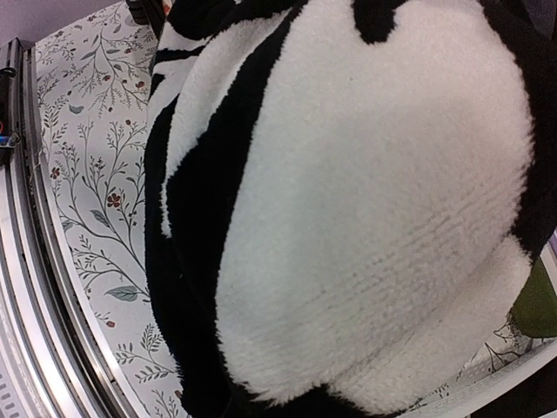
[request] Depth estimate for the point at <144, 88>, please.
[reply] 0.321 m.
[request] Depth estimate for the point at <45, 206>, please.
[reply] 0.254 m.
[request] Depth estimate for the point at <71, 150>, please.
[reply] 0.280 m.
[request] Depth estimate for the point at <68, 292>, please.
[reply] 0.229 m.
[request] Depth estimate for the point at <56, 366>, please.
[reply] 0.199 m.
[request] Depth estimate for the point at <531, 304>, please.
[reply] 0.235 m.
